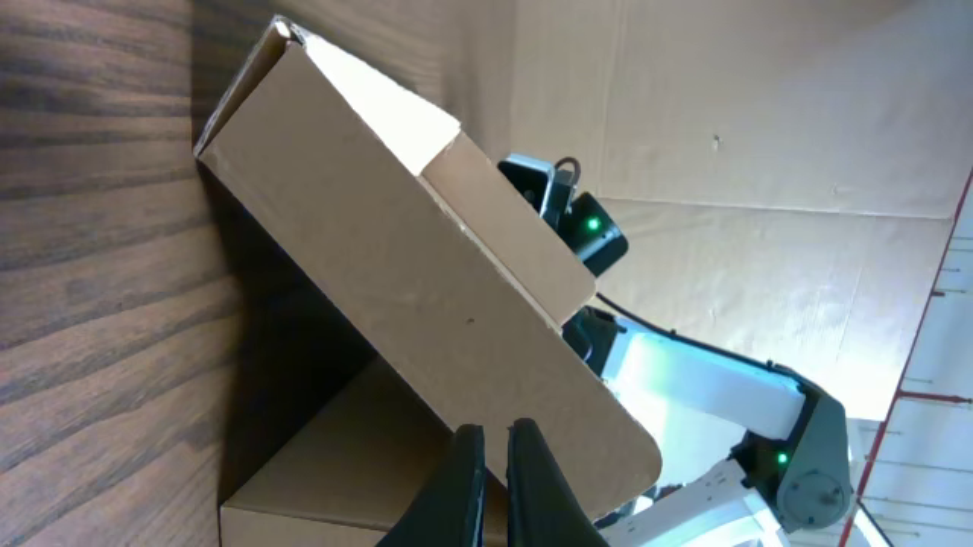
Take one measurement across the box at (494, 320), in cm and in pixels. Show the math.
Actual size ~ 13.6 cm
Endpoints: (250, 57), (648, 486)
Apparent size = sqrt((648 - 250)**2 + (486 - 57)**2) = 585 px
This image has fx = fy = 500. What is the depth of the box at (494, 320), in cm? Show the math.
Distance = focal length * actual size / apparent size = 500 * 13.6 / 585 = 11.6 cm
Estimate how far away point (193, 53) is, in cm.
11.9
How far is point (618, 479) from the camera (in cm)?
11.7
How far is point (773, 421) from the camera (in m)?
0.449
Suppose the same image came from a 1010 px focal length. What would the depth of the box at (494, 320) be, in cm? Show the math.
Distance = focal length * actual size / apparent size = 1010 * 13.6 / 585 = 23.5 cm
